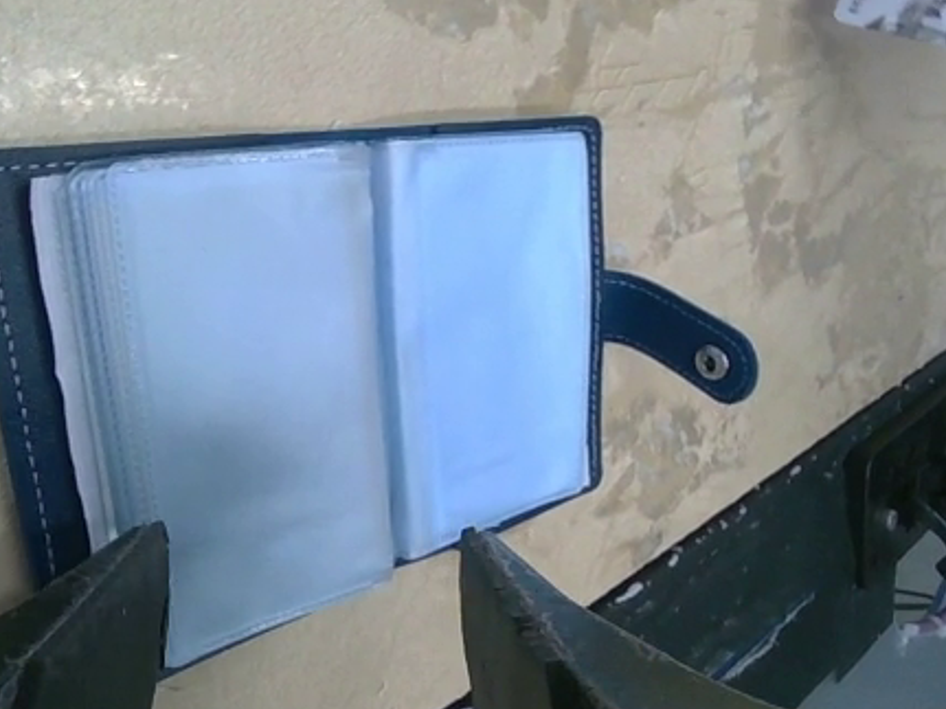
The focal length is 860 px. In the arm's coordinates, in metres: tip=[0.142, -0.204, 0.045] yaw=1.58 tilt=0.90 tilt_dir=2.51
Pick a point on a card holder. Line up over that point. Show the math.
Card holder: pixel (312, 350)
Spot straight below the gripper: (237, 509)
Error right in the picture: about 0.017 m
Error up in the picture: about 0.031 m
Picture right, in the arm's axes = (cos(yaw), sin(yaw)) = (cos(1.58), sin(1.58)) = (-0.009, 1.000)
Picture up, in the arm's axes = (-sin(yaw), cos(yaw)) = (-1.000, -0.009)
Move = error right * picture right + error up * picture up = 0.017 * (-0.009, 1.000) + 0.031 * (-1.000, -0.009) = (-0.031, 0.017) m
Target = tip + move = (0.142, -0.204) + (-0.031, 0.017) = (0.111, -0.187) m
Length of the move = sqrt((-0.031)^2 + 0.017^2) = 0.035 m
Lined up to begin with (within 0.02 m)? 0.035 >= 0.02, so no
